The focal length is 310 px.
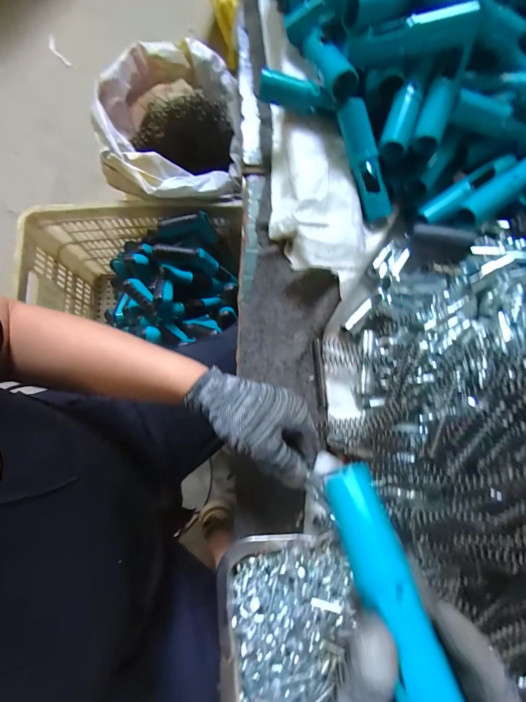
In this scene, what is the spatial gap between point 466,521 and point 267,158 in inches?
18.05

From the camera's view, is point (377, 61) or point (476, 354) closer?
point (476, 354)

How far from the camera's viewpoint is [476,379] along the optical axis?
297 millimetres

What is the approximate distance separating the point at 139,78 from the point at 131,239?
1.140 feet

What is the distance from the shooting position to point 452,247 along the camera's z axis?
33.8 centimetres

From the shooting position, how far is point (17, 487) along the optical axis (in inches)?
7.67

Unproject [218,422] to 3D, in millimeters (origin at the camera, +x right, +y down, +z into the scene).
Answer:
(-38, 62, 266)

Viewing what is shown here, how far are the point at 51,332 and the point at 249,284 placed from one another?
0.679 feet

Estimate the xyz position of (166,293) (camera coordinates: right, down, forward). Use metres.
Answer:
(-0.210, -0.124, 0.677)

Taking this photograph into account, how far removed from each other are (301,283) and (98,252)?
2.438ft

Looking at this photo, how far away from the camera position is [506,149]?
14.00 inches

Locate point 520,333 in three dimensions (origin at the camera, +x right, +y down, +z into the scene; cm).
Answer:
(25.4, -1.7, 30.1)

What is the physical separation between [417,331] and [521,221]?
177mm

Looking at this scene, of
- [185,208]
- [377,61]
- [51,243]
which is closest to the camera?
[377,61]

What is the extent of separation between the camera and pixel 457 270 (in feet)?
1.16

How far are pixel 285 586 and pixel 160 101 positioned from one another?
1162 mm

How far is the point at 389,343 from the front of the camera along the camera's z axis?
33.6cm

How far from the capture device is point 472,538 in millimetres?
258

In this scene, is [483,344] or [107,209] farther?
[107,209]

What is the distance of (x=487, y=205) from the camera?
1.101 feet

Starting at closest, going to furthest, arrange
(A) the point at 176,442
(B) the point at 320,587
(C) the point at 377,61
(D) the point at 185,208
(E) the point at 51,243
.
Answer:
1. (B) the point at 320,587
2. (C) the point at 377,61
3. (A) the point at 176,442
4. (D) the point at 185,208
5. (E) the point at 51,243

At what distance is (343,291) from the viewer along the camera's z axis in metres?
0.34

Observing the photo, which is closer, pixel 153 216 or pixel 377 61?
pixel 377 61
